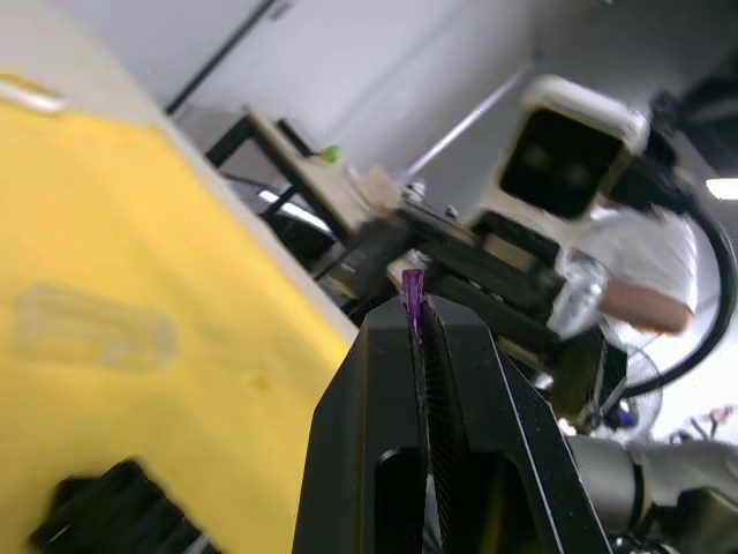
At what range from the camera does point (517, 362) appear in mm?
188

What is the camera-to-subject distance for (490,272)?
19.1 centimetres

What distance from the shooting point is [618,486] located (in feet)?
1.10

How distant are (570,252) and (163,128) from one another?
65.1cm

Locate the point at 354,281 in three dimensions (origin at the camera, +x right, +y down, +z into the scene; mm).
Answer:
(-6, 3, 189)

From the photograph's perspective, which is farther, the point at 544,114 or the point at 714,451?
the point at 714,451

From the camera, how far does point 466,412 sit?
0.204 ft

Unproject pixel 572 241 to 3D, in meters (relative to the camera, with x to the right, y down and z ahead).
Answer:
(0.087, -0.014, 0.194)

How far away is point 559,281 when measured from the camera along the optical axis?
0.621 ft

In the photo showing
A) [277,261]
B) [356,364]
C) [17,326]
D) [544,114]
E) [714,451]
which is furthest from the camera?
[277,261]

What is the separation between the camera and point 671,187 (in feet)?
0.58

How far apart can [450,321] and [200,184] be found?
0.63m

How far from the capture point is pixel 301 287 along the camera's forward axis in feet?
2.22

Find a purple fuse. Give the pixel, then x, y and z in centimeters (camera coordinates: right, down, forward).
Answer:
(413, 291), at (0.9, 0.3, 9.0)

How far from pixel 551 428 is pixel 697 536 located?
330mm

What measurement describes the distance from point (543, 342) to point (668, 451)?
0.25 meters

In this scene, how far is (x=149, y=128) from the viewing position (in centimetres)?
62.2

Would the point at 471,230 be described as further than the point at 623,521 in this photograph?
No
